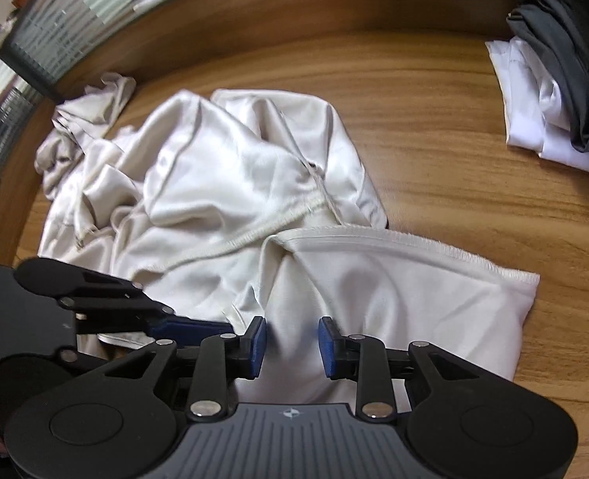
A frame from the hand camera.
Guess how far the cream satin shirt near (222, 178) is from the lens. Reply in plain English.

Approximately 22.6 cm.

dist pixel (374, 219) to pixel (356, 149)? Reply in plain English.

They're about 6.1 cm apart.

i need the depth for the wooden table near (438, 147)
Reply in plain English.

Its depth is about 21.5 cm.

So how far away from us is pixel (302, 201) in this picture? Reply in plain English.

Depth: 18.6 cm.

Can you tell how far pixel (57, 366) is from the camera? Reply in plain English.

8.2 cm, roughly.

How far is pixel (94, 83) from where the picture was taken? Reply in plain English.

Depth: 48.3 cm.

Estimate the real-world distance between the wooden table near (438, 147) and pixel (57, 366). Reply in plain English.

Estimated: 28.6 cm.

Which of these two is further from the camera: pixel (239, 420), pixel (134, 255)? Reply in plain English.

It would be pixel (134, 255).

